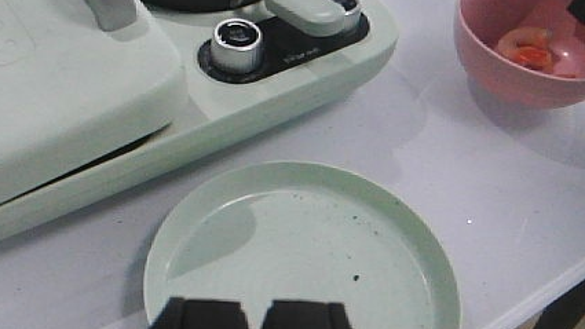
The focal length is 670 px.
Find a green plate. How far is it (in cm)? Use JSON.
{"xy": [273, 231], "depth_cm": 43.4}
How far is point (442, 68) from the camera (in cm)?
55.9
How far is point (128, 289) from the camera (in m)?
0.405
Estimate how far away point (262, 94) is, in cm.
43.4
